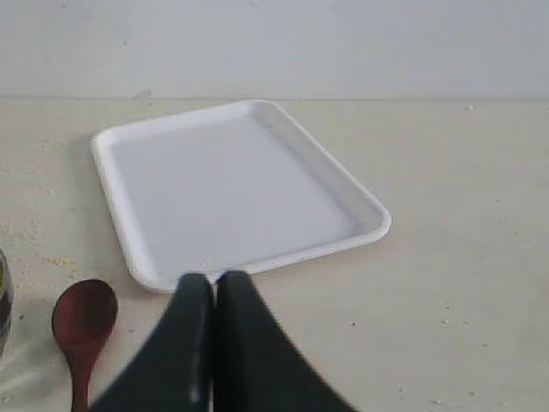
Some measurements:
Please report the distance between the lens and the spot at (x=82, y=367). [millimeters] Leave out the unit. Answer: 377
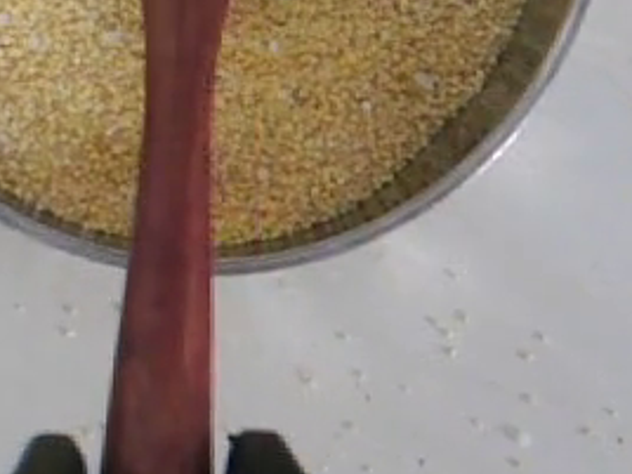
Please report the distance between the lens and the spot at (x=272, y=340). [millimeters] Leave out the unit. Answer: 258
